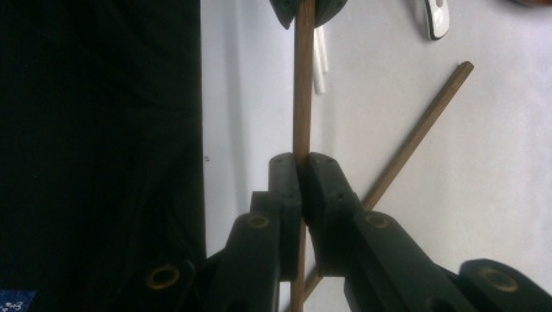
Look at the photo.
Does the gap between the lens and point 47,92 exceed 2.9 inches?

Yep

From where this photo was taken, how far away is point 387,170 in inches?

6.9 inches from the camera.

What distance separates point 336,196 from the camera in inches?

2.9 inches.

